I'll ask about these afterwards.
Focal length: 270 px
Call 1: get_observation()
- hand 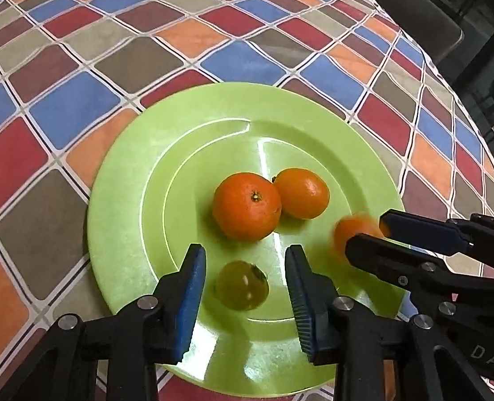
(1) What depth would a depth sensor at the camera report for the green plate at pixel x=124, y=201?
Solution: 14.7 cm.
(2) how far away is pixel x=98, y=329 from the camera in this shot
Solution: 6.9 cm.
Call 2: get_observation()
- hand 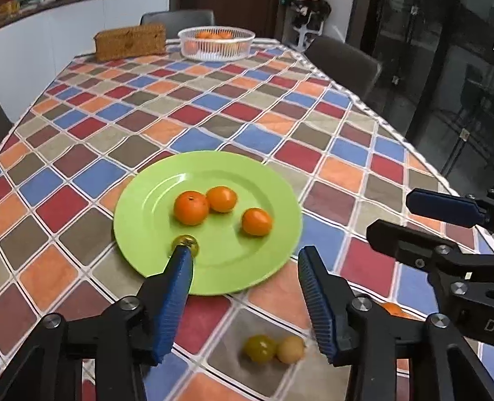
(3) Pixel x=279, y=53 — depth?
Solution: 90.1 cm.
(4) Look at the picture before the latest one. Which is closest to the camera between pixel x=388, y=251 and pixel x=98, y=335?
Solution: Pixel x=98, y=335.
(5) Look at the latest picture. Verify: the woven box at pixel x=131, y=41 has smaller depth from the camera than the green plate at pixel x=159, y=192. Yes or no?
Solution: No.
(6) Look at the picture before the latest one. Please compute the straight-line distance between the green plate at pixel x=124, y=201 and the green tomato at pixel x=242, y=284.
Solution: 8.1 cm.
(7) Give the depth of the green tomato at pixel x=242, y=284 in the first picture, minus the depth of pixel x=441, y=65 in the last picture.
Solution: -90.9 cm.
